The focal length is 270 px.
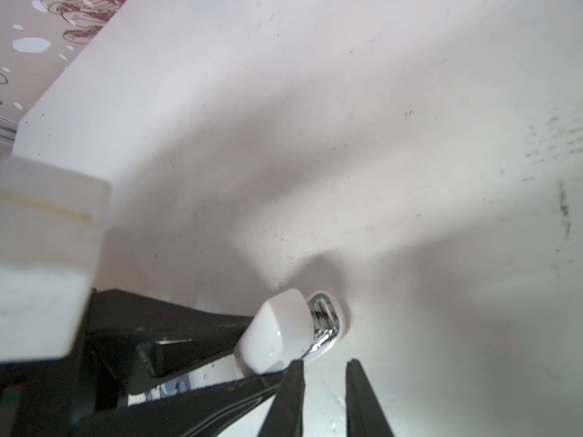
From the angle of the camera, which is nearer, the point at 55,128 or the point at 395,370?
the point at 395,370

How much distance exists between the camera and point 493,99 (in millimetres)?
119

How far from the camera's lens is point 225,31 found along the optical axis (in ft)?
0.887

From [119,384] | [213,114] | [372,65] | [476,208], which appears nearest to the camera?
[476,208]

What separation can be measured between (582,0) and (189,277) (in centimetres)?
27.3

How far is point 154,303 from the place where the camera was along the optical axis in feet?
0.428

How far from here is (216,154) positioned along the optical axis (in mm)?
237

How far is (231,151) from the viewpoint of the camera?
0.227 m

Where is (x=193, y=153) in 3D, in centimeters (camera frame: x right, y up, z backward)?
(-8.6, 5.5, -25.8)

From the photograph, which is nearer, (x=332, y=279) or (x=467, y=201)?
(x=467, y=201)

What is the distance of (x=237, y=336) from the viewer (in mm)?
143

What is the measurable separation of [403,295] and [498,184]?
6.4cm

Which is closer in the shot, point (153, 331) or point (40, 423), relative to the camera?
point (40, 423)

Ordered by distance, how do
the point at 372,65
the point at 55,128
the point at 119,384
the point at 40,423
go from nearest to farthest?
the point at 40,423
the point at 119,384
the point at 372,65
the point at 55,128

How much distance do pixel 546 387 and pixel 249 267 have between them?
0.159 meters

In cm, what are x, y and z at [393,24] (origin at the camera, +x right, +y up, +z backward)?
(6.3, 11.2, -16.0)

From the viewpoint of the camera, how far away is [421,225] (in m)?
0.128

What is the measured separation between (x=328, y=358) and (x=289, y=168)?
0.368 feet

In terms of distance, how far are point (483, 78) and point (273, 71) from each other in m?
0.149

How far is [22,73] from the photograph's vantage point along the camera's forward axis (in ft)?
1.976

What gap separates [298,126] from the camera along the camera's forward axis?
0.190 meters

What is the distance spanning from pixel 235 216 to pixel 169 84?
0.637ft

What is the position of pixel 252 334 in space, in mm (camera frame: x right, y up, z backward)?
(-17, -50, -128)
